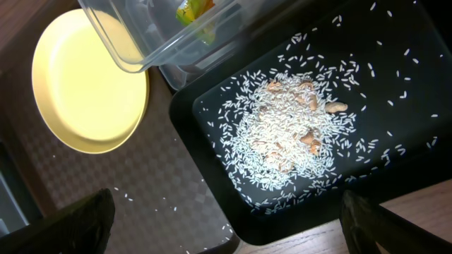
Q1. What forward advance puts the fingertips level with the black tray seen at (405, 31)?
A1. around 16 centimetres

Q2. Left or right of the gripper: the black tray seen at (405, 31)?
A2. right

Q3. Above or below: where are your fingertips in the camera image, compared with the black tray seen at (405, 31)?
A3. below

